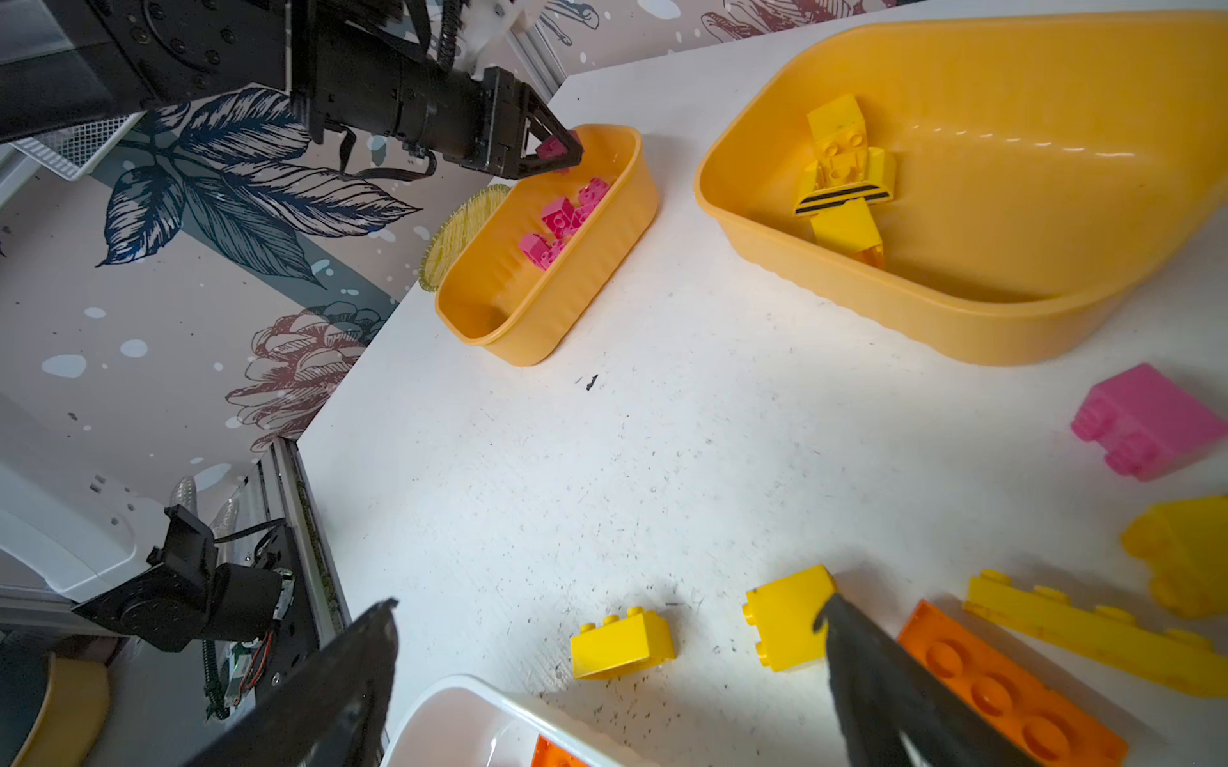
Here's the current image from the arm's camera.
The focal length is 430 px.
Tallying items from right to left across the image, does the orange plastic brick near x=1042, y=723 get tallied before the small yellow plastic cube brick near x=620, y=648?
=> yes
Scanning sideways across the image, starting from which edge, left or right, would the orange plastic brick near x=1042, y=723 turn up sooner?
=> right
